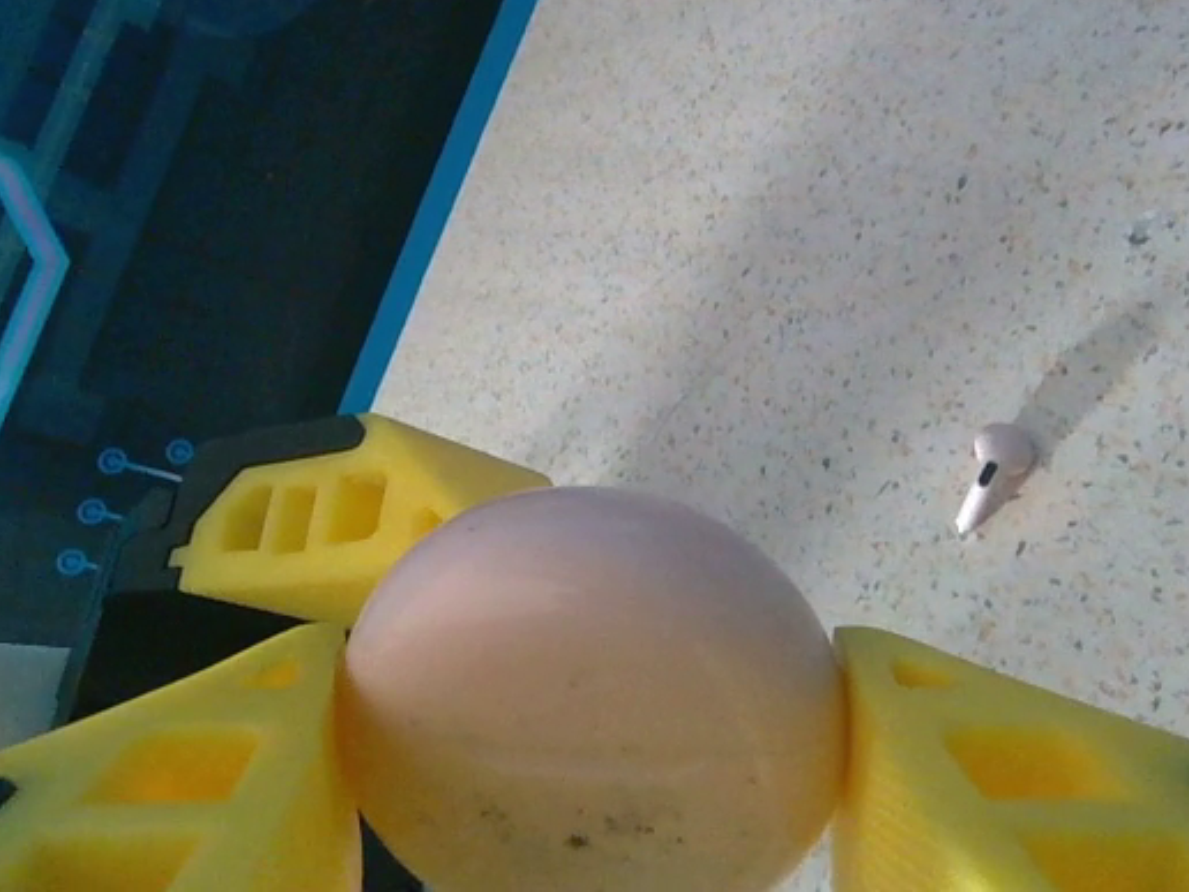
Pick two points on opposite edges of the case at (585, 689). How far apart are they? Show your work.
True size ≈ 4.3 cm
Edge pixels: (356, 689), (839, 689)
Apparent size = 839 - 356 = 483 px
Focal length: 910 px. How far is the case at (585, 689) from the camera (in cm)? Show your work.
Distance = focal length × true size / apparent size = 910 × 4.3 / 483 = 8.1 cm
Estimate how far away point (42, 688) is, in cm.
15.4
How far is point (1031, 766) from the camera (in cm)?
7.1
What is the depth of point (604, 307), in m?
0.444
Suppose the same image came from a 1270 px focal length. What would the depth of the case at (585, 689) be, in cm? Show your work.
Distance = focal length × true size / apparent size = 1270 × 4.3 / 483 = 11.3 cm
